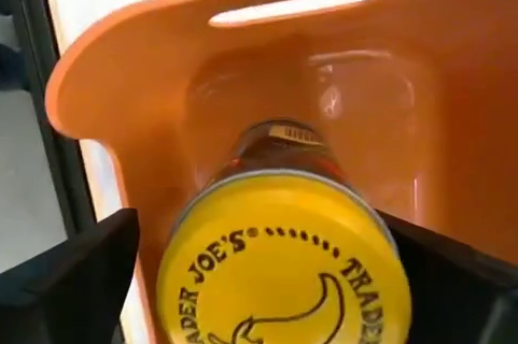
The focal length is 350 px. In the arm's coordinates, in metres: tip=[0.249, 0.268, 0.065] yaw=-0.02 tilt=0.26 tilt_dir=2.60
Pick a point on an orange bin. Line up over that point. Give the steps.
Orange bin: at (470, 96)
Spot straight below the gripper: (249, 221)
Gap right in the picture ≈ 0.075 m
Gap up in the picture ≈ 0.039 m
Picture right, in the arm's axes = (cos(yaw), sin(yaw)) = (cos(-0.02), sin(-0.02)) = (1.000, -0.020)
Picture up, in the arm's axes = (-sin(yaw), cos(yaw)) = (0.020, 1.000)
Move = gap right × picture right + gap up × picture up = 0.075 × (1.000, -0.020) + 0.039 × (0.020, 1.000) = (0.076, 0.037) m
Goal = tip + move = (0.249, 0.268) + (0.076, 0.037) = (0.325, 0.305) m
Length of the move = √(0.076² + 0.037²) = 0.085 m
Lined up already (within 0.02 m)? 0.085 ≥ 0.02, so no
